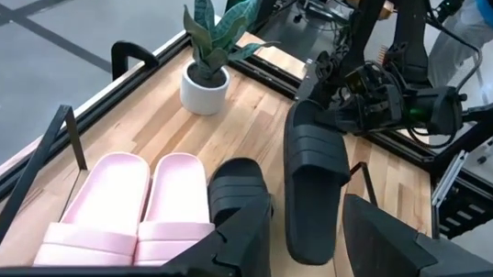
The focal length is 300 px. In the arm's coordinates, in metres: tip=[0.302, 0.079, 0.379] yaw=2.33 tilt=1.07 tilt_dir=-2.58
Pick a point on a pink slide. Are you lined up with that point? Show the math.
Pink slide: at (91, 240)
Where the gripper would land if lowered straight down: below the picture
Gap right in the picture: about -0.142 m
Gap up in the picture: about 0.085 m
Picture right, in the arm's axes = (cos(yaw), sin(yaw)) = (cos(2.33), sin(2.33)) = (-0.688, 0.725)
Picture up, in the arm's axes = (-sin(yaw), cos(yaw)) = (-0.725, -0.688)
Move = gap right * picture right + gap up * picture up = -0.142 * (-0.688, 0.725) + 0.085 * (-0.725, -0.688) = (0.036, -0.161) m
New position = tip + move = (0.302, 0.079) + (0.036, -0.161) = (0.338, -0.082) m
Distance to move = sqrt(0.036^2 + (-0.161)^2) = 0.165 m
Lined up (within 0.02 m)? 0.165 >= 0.02, so no
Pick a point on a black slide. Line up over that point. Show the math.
Black slide: at (311, 232)
Where the gripper would land if lowered straight down: below the picture
Gap right in the picture: about 0.132 m
Gap up in the picture: about 0.139 m
Picture right, in the arm's axes = (cos(yaw), sin(yaw)) = (cos(2.33), sin(2.33)) = (-0.688, 0.725)
Picture up, in the arm's axes = (-sin(yaw), cos(yaw)) = (-0.725, -0.688)
Move = gap right * picture right + gap up * picture up = 0.132 * (-0.688, 0.725) + 0.139 * (-0.725, -0.688) = (-0.192, 0.000) m
New position = tip + move = (0.302, 0.079) + (-0.192, 0.000) = (0.110, 0.079) m
Distance to move = sqrt((-0.192)^2 + 0.000^2) = 0.192 m
Lined up before moving (within 0.02 m)? 0.192 >= 0.02, so no
